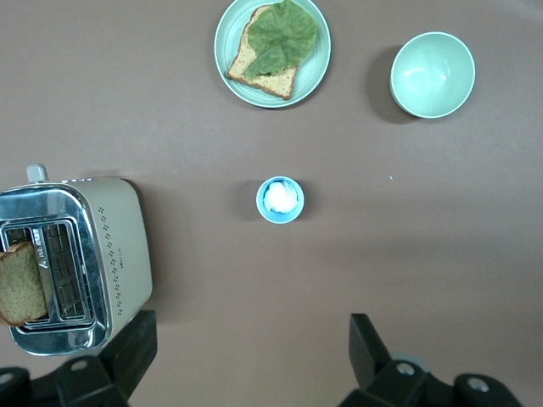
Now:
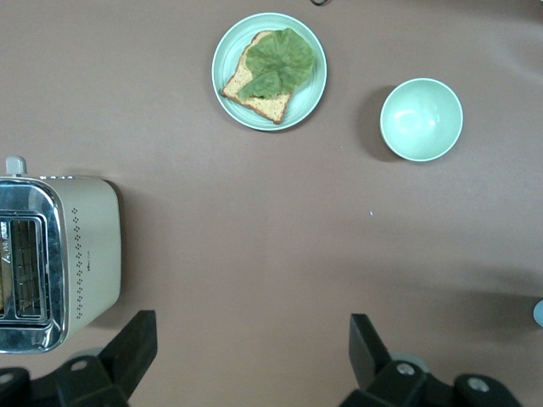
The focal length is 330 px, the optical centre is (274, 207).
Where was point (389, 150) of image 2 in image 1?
[402, 111]
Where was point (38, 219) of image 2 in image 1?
[68, 221]
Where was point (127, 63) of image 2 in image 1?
[128, 58]
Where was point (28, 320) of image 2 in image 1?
[73, 321]
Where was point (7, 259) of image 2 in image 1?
[44, 265]
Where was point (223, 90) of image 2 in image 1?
[228, 72]
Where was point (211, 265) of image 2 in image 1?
[238, 250]
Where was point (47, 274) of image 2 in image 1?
[84, 274]
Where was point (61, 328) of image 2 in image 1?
[105, 326]
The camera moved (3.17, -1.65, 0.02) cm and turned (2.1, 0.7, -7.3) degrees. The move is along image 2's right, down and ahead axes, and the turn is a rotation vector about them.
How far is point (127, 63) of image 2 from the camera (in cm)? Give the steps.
Match in image 1: (128, 58)
Lens distortion: small
Without the rotation = (128, 58) rotated by (-2.1, -0.7, 7.3) degrees = (145, 54)
Parallax in x = 145 − 127 = 18 px
Pixels from centre = 145 − 274 = -129 px
Depth = (focal length × move right − pixels from centre × move ahead) ÷ parallax = (330 × 3.17 − (-129) × 0.02) ÷ 18 = (1046.1 − (-2.58)) ÷ 18 = 1048.68 ÷ 18 = 58.3 cm
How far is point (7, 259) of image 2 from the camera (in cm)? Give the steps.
Match in image 1: (44, 265)
Lens distortion: small
Without the rotation = (44, 265) rotated by (-2.1, -0.7, 7.3) degrees = (30, 248)
Parallax in x = 30 − 7 = 23 px
Pixels from centre = 30 − 274 = -244 px
Depth = (focal length × move right − pixels from centre × move ahead) ÷ parallax = (330 × 3.17 − (-244) × 0.02) ÷ 23 = (1046.1 − (-4.88)) ÷ 23 = 1050.98 ÷ 23 = 45.7 cm
